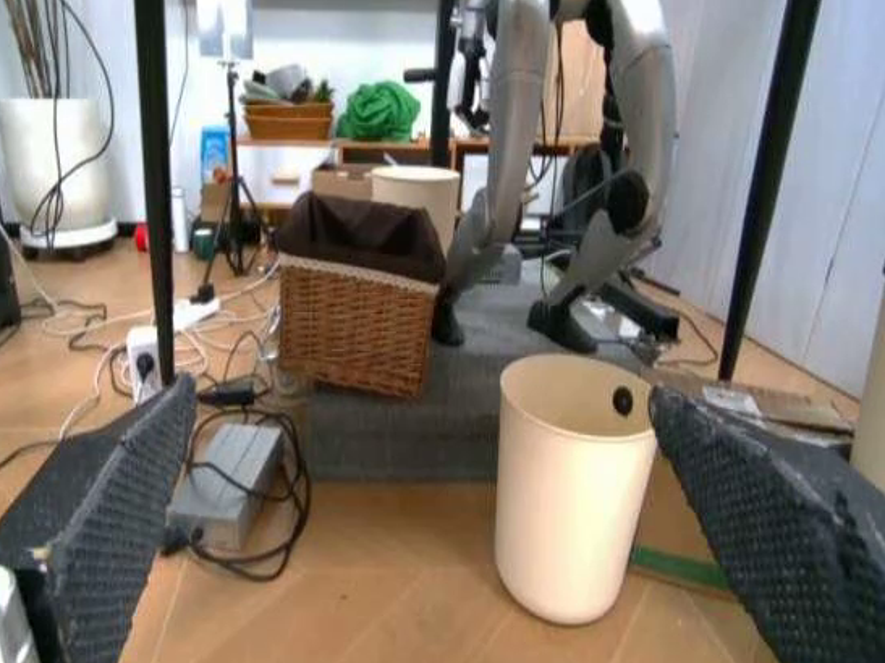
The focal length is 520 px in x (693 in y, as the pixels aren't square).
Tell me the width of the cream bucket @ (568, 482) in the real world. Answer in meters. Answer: It measures about 0.198 m.
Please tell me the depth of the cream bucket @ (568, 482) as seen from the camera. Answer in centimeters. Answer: Maybe 67.9 cm.
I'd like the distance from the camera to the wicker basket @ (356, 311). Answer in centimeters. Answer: That's 101.2 cm.
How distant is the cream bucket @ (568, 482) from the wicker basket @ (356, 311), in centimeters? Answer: It comes to 48.1 cm.
